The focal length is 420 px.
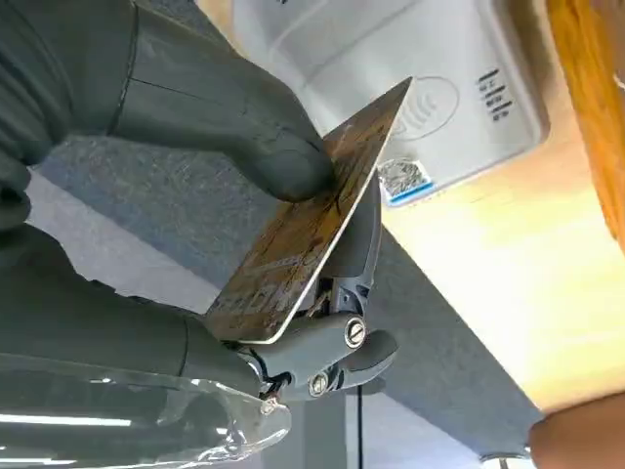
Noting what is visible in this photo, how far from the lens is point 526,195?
0.238 metres

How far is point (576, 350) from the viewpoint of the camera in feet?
1.229

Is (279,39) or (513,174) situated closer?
(279,39)

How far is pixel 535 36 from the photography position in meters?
0.172

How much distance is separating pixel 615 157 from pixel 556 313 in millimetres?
226

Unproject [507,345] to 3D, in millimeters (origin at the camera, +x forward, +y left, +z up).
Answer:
(372, -173, -99)

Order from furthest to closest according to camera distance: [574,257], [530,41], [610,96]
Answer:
[574,257], [530,41], [610,96]

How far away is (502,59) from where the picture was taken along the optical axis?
0.152m

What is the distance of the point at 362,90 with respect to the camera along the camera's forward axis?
16.5 cm

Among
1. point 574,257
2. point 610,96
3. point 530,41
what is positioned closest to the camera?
point 610,96

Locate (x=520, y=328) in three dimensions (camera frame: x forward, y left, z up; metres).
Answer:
(0.350, -0.174, -0.079)

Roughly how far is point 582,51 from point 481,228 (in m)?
0.141

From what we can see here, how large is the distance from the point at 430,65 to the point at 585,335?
0.312m

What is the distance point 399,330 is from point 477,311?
158.8 centimetres

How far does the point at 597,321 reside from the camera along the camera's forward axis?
33.8 cm

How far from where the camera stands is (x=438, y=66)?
6.13 inches

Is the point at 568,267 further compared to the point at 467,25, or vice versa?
the point at 568,267

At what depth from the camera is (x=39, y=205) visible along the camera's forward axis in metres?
1.292

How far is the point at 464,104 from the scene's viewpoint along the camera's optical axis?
0.166 m

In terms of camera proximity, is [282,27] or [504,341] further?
[504,341]

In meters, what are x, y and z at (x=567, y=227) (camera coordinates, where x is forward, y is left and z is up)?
(0.257, -0.157, 0.004)

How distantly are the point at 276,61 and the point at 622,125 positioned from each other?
11.8cm

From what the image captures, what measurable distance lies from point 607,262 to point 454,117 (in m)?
0.190
